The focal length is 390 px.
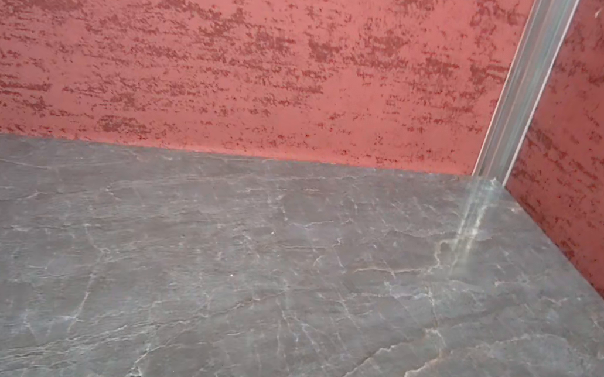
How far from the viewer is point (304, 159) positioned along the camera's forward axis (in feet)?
1.713

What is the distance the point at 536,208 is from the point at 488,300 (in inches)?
8.39

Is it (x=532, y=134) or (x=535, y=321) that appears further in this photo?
(x=532, y=134)

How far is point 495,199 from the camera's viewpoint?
0.456 metres

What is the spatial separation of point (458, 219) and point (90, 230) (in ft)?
1.135

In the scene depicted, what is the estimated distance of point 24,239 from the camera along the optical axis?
315mm

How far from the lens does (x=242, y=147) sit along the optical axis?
51.1 centimetres

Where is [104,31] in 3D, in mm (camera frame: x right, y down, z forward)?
(-199, -147, 443)

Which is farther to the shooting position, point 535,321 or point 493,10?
point 493,10

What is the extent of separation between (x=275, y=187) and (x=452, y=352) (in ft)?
0.776

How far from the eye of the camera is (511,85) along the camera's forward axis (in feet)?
1.582

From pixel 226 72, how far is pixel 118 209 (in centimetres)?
19.1

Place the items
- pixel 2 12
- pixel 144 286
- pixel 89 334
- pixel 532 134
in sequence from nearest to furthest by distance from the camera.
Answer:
pixel 89 334, pixel 144 286, pixel 2 12, pixel 532 134

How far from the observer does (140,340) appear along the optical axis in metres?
0.247

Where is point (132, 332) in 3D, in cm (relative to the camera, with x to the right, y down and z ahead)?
(-10.5, 8.5, 25.1)

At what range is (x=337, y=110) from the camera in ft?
1.630

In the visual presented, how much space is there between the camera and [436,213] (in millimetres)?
416

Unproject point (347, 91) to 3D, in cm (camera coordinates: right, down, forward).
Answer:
(5.8, -10.7, 48.6)

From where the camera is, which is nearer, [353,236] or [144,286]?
[144,286]

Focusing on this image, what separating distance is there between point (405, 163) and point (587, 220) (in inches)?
8.87

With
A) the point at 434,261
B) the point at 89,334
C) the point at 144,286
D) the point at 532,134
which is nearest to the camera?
the point at 89,334

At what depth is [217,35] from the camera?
0.451 metres

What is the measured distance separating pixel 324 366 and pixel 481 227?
0.249 meters
